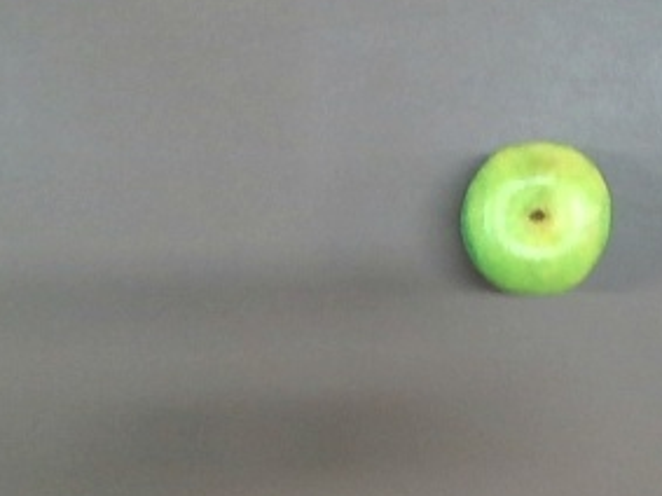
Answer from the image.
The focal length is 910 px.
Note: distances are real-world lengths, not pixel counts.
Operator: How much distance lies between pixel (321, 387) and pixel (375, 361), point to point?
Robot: Estimated: 1.4 inches.
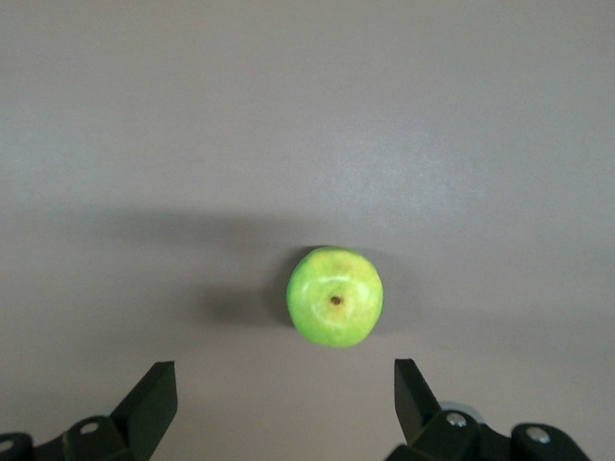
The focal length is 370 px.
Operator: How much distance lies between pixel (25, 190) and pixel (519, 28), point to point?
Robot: Estimated: 18.2 inches.
